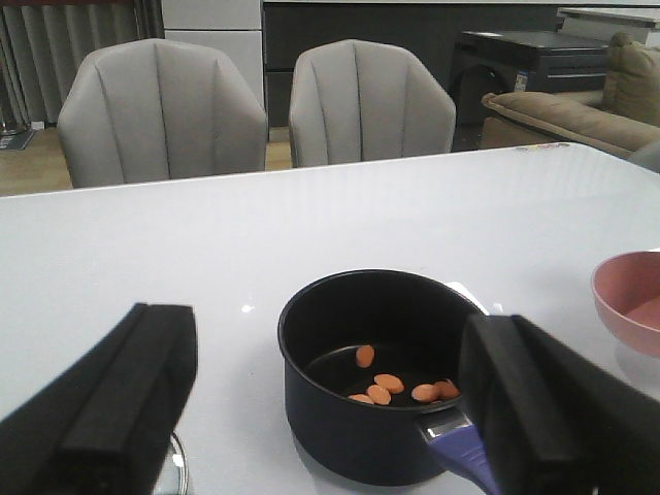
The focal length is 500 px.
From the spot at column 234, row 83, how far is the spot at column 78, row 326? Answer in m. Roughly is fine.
~0.8 m
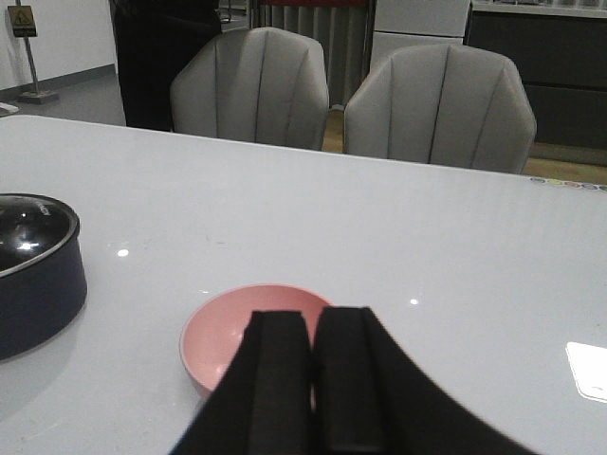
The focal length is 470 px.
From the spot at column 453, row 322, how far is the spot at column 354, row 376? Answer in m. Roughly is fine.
~0.4 m
